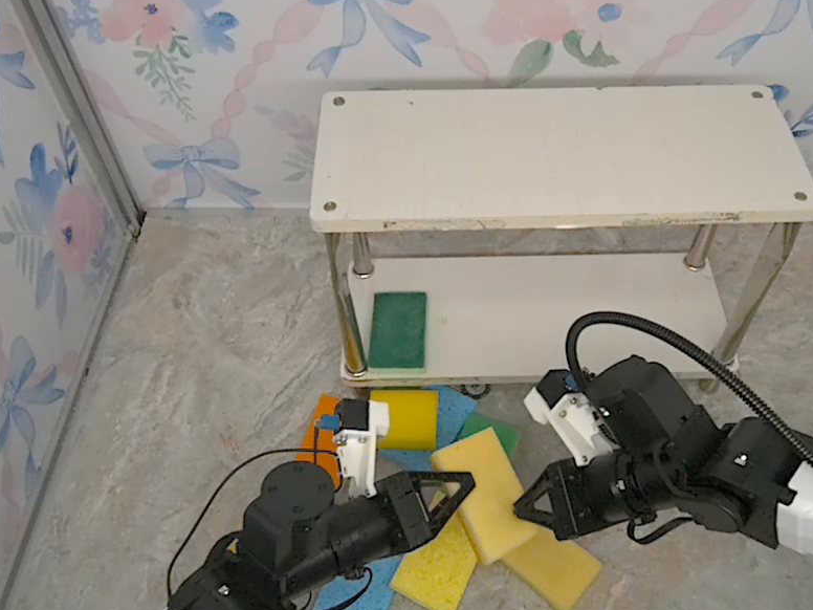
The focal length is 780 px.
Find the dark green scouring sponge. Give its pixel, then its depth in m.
(398, 323), 0.997 m
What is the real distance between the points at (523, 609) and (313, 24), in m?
0.76
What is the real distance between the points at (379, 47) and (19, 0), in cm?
43.8
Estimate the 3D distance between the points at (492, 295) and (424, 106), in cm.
29.5
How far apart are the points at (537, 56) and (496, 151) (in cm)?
31.3
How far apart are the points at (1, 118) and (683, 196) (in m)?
0.78
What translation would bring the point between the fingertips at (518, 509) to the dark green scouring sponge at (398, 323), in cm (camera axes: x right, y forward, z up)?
-13.5, 23.4, 17.3
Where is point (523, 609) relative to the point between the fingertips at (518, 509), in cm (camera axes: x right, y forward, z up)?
1.3, 9.4, -13.5
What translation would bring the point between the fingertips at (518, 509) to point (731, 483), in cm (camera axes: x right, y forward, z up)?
13.5, -21.1, 7.6
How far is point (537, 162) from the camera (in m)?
0.80
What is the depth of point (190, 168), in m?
1.21
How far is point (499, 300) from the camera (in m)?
1.04
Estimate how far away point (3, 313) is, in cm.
92.0
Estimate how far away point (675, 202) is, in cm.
76.2
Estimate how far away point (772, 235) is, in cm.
81.8
